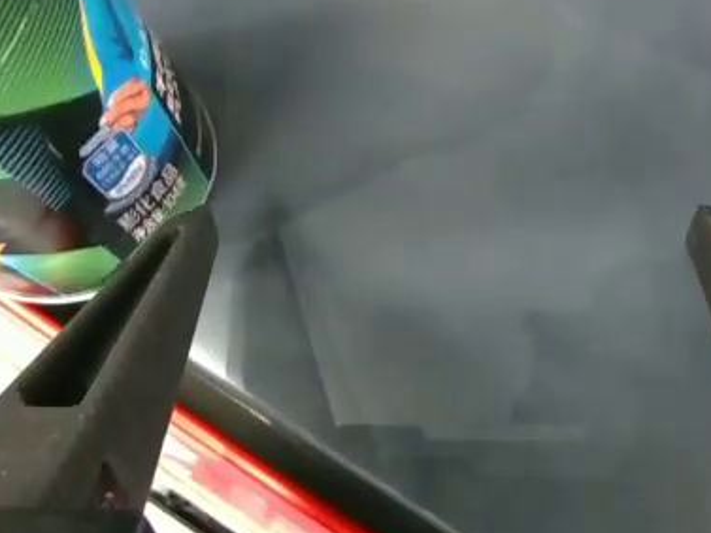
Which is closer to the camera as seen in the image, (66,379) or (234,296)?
(66,379)

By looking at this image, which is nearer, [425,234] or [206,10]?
[425,234]

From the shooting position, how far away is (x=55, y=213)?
110 mm

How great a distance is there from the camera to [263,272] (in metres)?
0.145

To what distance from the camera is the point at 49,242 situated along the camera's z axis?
0.116m

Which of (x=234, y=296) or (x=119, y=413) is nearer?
(x=119, y=413)

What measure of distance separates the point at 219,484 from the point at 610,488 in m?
0.087

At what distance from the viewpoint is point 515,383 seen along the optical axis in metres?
0.133

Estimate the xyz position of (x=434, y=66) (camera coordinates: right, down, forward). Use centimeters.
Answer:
(2.1, -5.3, 16.0)

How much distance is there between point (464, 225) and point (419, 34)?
0.057 m

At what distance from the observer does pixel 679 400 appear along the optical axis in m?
0.130

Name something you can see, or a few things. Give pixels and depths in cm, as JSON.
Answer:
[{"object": "can", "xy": [8, 80], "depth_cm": 8.7}]

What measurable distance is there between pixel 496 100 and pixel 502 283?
1.94 inches

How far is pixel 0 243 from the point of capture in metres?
0.111

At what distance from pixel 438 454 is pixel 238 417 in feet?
0.144

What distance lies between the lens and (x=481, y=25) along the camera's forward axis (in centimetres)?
16.3

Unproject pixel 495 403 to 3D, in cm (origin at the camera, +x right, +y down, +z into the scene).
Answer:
(3.0, 3.0, 13.2)

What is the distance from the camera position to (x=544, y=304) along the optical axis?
0.455ft
